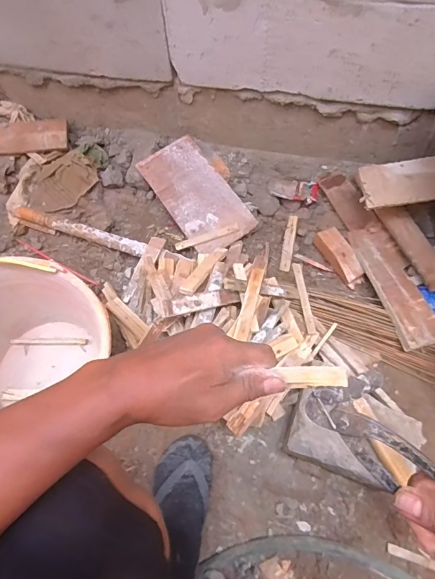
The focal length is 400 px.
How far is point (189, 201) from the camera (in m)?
0.981
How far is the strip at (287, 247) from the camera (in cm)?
96.0
